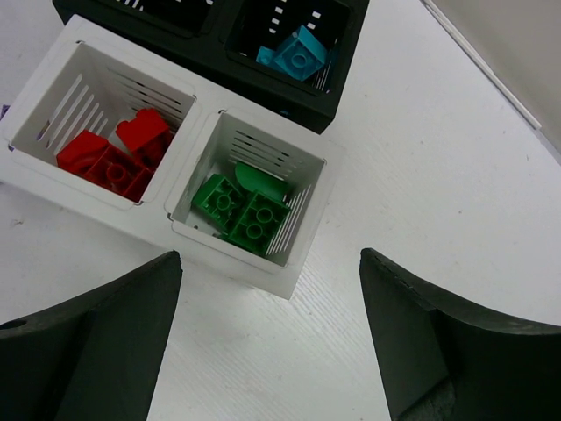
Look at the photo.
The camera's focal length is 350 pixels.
the black bin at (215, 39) left/right from fingers (centimeters): left: 4
lateral correction for the white container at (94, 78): left
remaining end effector advance to the black bin (centimeters): 15
the white container along-axis offset from fingertips (centimeters): 14
